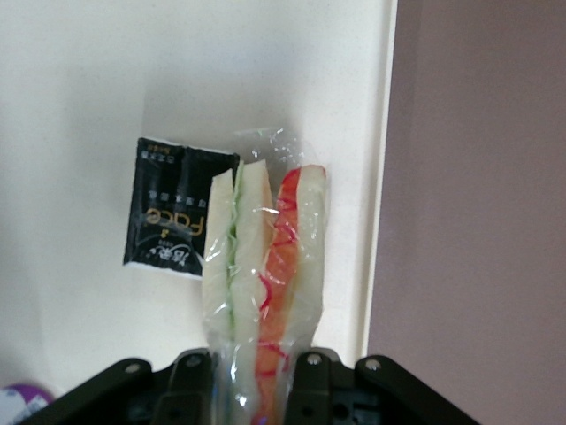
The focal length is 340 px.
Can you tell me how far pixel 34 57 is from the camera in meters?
0.201

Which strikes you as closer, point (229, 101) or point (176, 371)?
point (176, 371)

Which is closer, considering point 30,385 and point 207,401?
point 207,401

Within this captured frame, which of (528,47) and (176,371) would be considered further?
(528,47)

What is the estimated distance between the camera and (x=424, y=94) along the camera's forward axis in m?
0.208

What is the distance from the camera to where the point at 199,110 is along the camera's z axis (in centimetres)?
20.7

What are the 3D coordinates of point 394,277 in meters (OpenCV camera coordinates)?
(0.071, 0.042, 0.223)

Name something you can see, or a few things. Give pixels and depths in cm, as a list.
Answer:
- small black packet (168, 232): 18.6 cm
- sandwich (263, 274): 13.0 cm

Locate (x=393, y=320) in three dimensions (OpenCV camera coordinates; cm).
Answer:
(7.2, 7.2, 22.7)

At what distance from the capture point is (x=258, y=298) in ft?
0.410

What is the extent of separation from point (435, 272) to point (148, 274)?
0.187 metres

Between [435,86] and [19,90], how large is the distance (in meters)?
0.252

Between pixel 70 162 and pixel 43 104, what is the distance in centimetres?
3.7

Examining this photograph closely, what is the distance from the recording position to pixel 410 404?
8.7cm

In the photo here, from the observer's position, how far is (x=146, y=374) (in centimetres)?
10.2

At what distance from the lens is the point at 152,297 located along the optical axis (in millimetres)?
221

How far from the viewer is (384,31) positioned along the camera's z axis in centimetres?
20.2

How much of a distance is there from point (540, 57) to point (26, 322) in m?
0.367
